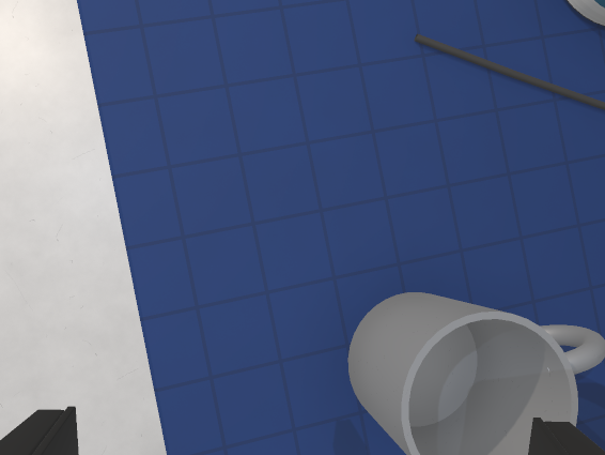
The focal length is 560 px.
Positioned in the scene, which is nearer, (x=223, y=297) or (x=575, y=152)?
(x=223, y=297)

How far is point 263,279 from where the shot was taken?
0.29 m

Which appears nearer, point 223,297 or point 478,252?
point 223,297

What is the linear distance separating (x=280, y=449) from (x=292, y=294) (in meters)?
0.08

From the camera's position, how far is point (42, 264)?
956mm

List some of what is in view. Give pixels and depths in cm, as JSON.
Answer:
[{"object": "mug", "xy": [466, 382], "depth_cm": 30.5}]

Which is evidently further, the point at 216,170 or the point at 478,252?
the point at 478,252

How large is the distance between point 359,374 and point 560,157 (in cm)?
17.0

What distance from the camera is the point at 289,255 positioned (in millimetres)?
295

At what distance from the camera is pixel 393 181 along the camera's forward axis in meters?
0.30

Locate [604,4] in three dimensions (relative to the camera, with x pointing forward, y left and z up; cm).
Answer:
(30.4, -16.4, 12.1)

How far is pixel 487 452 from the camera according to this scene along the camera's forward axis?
0.25m

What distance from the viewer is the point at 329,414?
29.6cm

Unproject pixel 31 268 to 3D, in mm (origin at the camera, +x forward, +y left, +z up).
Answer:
(953, 462, -69)

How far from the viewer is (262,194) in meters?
0.29

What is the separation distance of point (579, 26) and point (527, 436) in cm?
23.1

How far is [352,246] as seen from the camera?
0.30 metres

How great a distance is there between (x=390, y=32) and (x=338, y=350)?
0.17m
